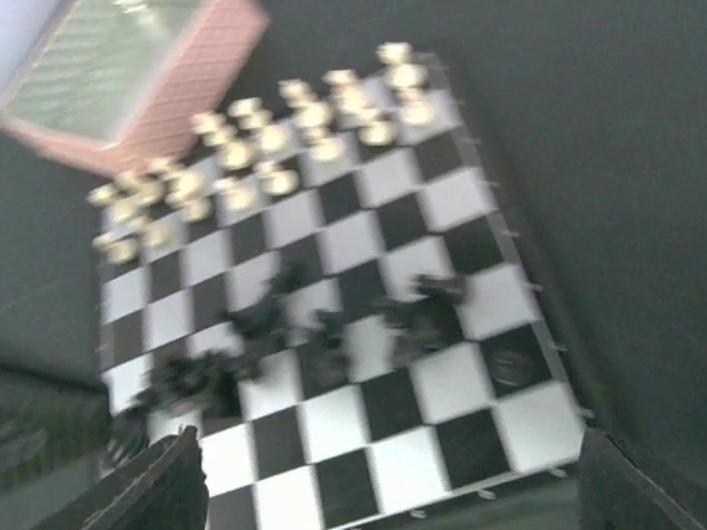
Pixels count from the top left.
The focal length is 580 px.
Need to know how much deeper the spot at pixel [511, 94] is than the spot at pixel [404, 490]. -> Compared with the spot at pixel [404, 490], the spot at pixel [511, 94] is farther from the lens by 3.4 inches.
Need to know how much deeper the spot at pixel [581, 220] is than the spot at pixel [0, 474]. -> Compared with the spot at pixel [0, 474], the spot at pixel [581, 220] is farther from the lens by 5.6 inches.
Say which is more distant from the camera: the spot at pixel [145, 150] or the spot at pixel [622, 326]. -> Comparing how far the spot at pixel [145, 150] and the spot at pixel [622, 326] are from the camera, the farther is the spot at pixel [145, 150].
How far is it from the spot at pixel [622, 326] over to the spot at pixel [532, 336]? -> distance from the spot at pixel [622, 326] to the spot at pixel [532, 336] is roughly 1.7 inches
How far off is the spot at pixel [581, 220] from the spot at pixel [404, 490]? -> The Euclidean distance from the spot at pixel [404, 490] to the spot at pixel [581, 220] measures 6.4 inches.
